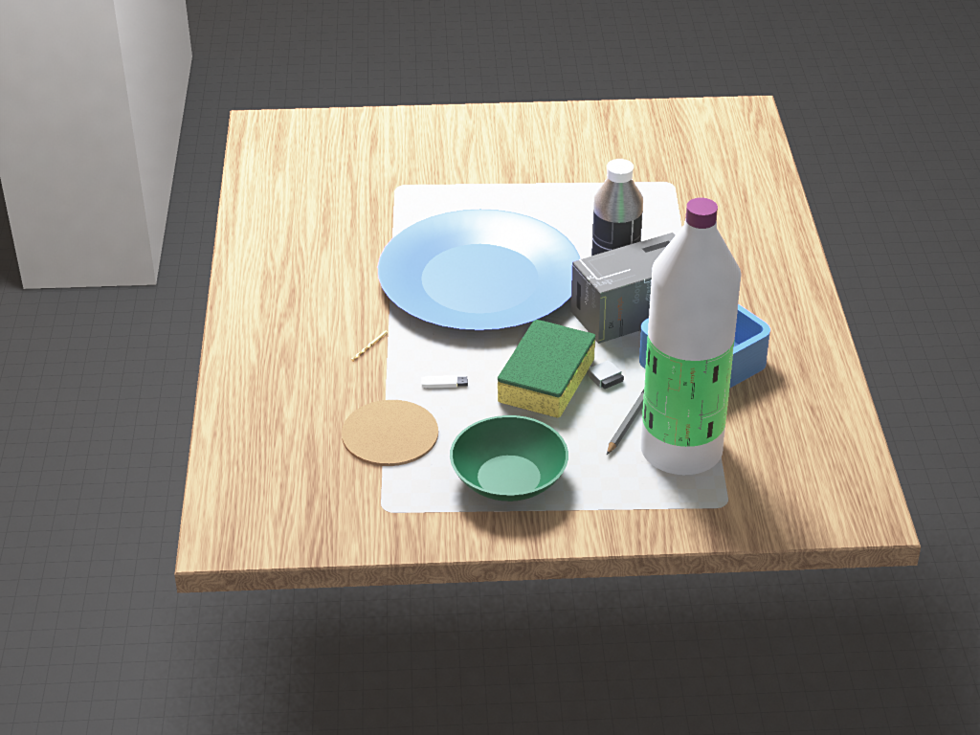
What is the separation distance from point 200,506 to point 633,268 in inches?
22.23

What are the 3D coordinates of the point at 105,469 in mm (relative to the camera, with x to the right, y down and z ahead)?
(-642, 170, 3022)

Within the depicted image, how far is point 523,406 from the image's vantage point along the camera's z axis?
1.98 m

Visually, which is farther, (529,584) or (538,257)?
(529,584)

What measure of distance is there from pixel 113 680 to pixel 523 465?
1022 mm

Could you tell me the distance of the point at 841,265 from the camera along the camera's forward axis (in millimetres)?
3461

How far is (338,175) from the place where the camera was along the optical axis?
7.716ft

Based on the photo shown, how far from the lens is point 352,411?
198.8 cm

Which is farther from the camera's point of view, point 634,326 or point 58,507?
point 58,507

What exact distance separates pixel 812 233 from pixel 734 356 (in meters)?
0.33

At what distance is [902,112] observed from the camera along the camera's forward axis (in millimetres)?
3893

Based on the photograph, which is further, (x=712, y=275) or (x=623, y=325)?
(x=623, y=325)

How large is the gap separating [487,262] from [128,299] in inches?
53.94

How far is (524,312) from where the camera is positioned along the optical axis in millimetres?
2103

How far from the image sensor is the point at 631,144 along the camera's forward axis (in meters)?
2.41

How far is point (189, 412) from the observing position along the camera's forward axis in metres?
3.13

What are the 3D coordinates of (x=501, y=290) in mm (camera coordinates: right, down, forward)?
(14, -92, 2151)
